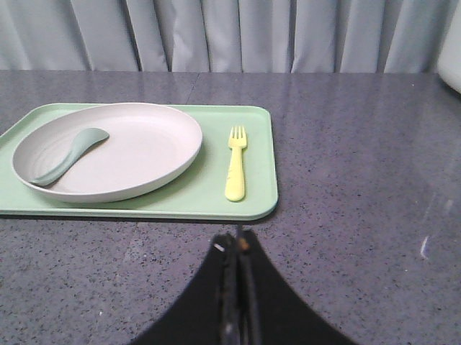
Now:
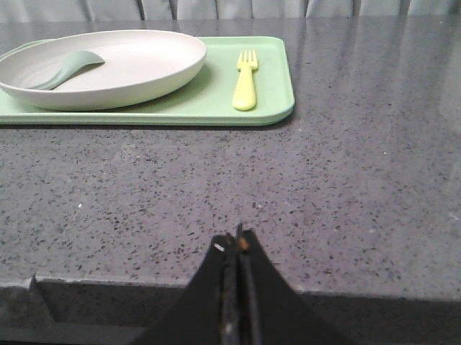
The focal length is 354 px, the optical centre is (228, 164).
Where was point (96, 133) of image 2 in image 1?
[107, 225]
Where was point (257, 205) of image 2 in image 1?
hidden
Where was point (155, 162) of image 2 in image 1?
[160, 262]
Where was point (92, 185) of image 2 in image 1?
[108, 290]
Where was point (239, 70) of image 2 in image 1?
[230, 148]
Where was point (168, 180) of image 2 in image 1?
[172, 284]
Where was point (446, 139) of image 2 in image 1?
[402, 239]
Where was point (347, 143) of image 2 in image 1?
[321, 242]
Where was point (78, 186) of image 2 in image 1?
[96, 291]
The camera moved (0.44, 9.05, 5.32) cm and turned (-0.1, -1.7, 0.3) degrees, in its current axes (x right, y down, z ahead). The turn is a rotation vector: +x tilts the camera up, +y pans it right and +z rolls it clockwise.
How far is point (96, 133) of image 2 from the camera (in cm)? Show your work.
Match in image 1: (107, 225)
Lens distortion: small
Without the rotation = (107, 225) rotated by (0.1, 1.7, -0.3) degrees = (119, 224)
Disparity in y = 224 - 133 = 91 px
Pixels from centre = 224 - 164 = 60 px
Depth = (focal length × move down - pixels from centre × move ahead) / disparity = (354 × 9.05 - 60 × 5.32) / 91 = (3203.7 - 319.2) / 91 = 2884.5 / 91 = 31.7 cm
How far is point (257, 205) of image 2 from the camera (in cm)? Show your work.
Match in image 1: hidden, so can't triangulate
Depth ≈ 22.3 cm
